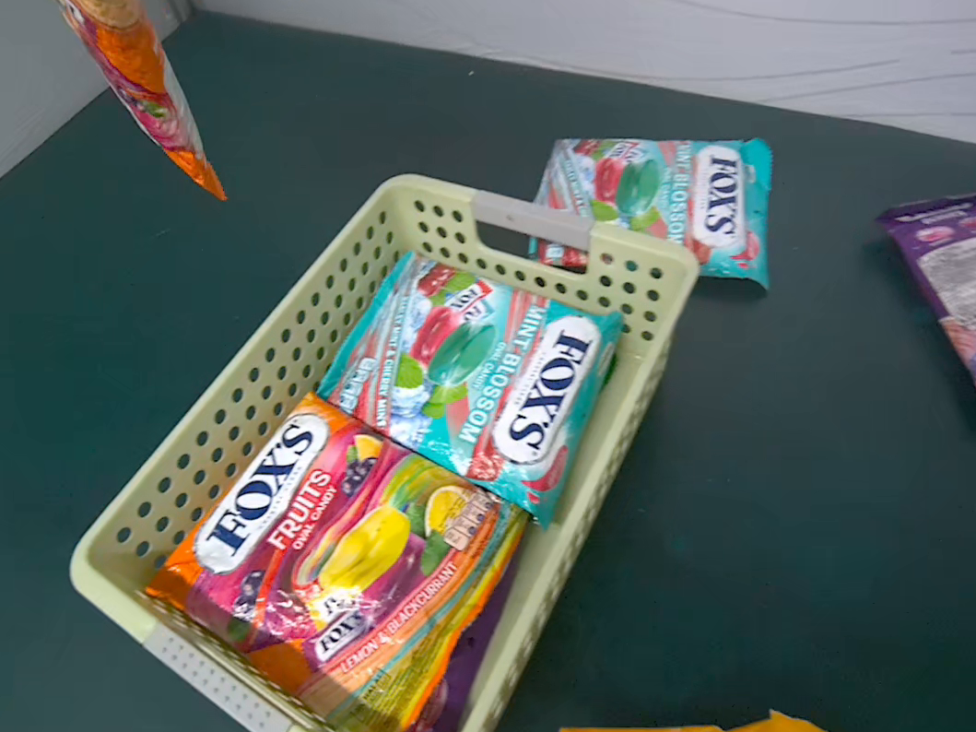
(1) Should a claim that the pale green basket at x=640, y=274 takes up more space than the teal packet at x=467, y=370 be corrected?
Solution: No.
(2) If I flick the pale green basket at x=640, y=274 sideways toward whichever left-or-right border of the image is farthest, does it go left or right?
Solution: Left.
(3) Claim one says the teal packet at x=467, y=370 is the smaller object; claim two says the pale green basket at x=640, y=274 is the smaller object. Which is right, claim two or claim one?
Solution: Claim one.
